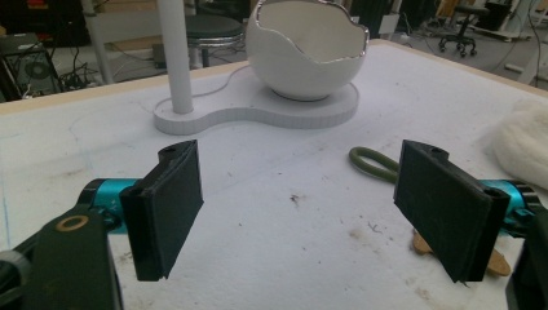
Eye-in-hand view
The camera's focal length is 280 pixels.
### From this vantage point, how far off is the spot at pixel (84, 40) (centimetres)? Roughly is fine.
I'd estimate 220 centimetres.

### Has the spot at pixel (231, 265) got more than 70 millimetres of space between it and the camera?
Yes

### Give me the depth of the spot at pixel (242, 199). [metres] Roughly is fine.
The depth is 0.21 metres.

